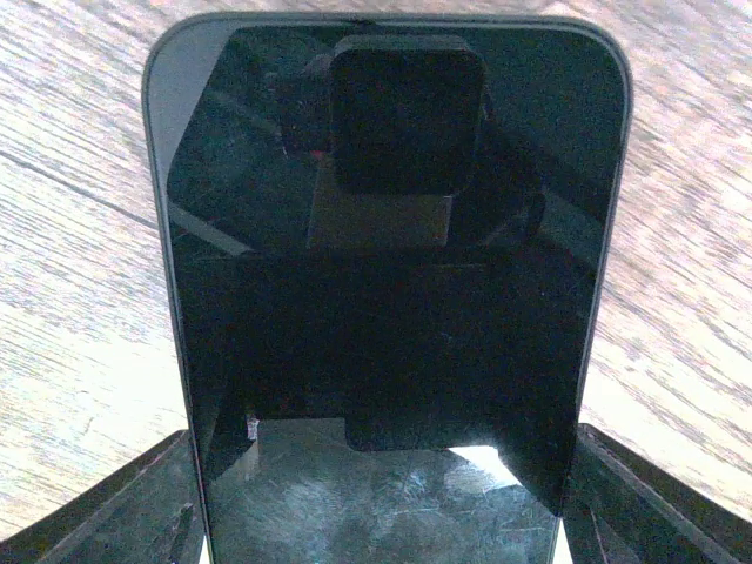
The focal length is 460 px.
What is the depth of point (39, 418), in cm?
12.2
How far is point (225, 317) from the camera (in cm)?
7.5
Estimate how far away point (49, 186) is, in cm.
10.4
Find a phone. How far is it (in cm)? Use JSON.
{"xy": [384, 188], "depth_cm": 6.9}
